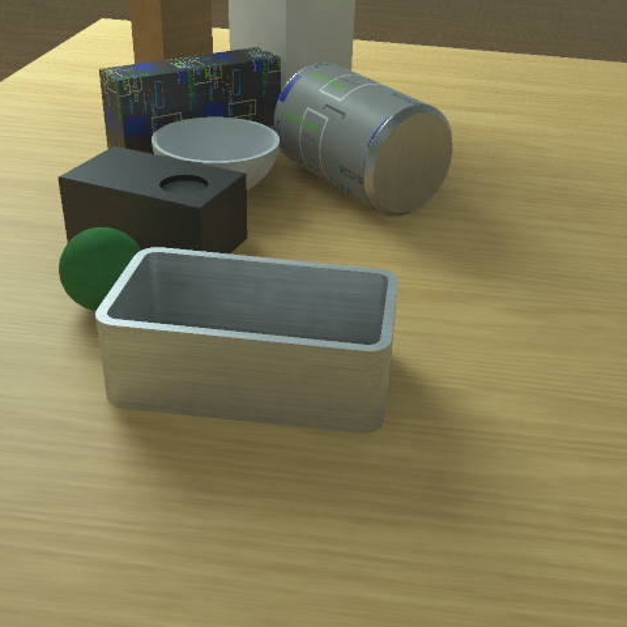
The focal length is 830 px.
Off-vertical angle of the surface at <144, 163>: 90°
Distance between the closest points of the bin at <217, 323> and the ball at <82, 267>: 10 mm
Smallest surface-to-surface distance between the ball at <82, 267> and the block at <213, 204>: 25 mm
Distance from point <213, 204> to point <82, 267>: 84 mm
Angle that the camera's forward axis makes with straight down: 58°
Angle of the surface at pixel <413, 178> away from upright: 0°
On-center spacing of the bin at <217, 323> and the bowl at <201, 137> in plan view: 211 mm
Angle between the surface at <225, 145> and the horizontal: 58°
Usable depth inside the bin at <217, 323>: 39 mm
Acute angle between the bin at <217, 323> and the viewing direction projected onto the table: 83°
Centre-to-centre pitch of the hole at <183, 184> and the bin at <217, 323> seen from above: 128 mm
